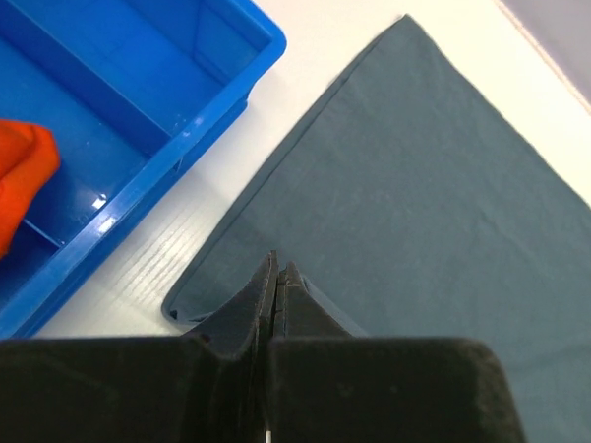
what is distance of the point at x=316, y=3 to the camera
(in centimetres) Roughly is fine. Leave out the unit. 36
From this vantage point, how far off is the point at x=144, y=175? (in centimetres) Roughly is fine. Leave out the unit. 19
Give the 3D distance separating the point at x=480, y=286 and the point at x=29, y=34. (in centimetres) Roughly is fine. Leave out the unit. 40
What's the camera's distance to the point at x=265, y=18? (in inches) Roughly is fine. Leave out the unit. 9
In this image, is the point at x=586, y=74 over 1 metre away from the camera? No.
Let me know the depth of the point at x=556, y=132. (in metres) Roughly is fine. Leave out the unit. 0.45
